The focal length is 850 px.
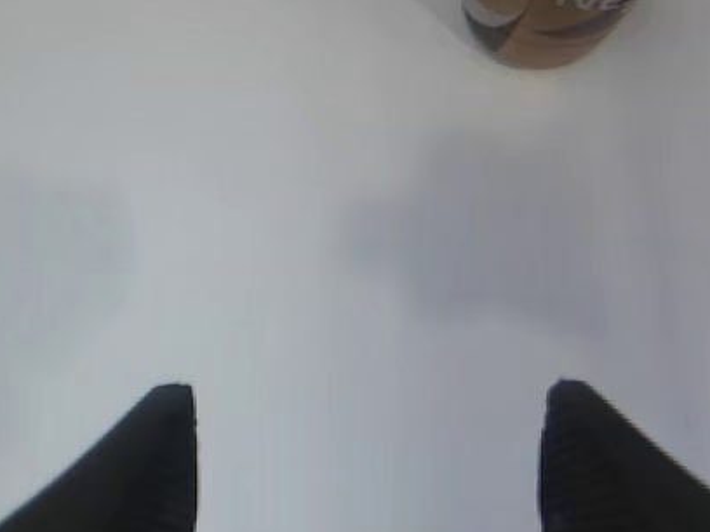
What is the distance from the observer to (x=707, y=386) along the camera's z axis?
31.0 centimetres

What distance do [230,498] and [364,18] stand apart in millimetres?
180

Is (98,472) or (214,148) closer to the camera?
(98,472)

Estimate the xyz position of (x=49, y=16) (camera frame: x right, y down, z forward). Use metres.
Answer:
(-0.112, -0.092, 0.311)

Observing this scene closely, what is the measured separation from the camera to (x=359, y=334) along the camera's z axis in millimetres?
303

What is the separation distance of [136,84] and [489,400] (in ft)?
0.559

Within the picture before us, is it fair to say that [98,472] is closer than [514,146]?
Yes

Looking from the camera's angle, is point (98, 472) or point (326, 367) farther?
point (326, 367)

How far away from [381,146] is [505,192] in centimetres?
4.9

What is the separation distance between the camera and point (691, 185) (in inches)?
12.68

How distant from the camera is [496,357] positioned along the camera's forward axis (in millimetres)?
305

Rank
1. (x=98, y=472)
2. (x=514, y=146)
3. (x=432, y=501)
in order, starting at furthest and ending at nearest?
(x=514, y=146) → (x=432, y=501) → (x=98, y=472)

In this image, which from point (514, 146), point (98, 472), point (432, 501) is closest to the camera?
point (98, 472)

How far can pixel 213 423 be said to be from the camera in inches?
11.57

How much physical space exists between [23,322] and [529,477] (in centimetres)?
18.1

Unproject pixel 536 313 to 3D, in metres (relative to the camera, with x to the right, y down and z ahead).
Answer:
(0.065, 0.017, 0.309)

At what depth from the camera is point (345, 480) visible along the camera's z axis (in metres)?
0.295

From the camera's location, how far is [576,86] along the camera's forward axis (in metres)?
0.324

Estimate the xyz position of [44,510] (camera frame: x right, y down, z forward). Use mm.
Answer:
(-31, 24, 86)

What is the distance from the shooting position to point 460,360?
0.997 ft

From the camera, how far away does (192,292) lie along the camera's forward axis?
0.984 ft

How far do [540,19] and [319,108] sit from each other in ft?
0.281

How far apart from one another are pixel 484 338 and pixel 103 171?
0.486ft
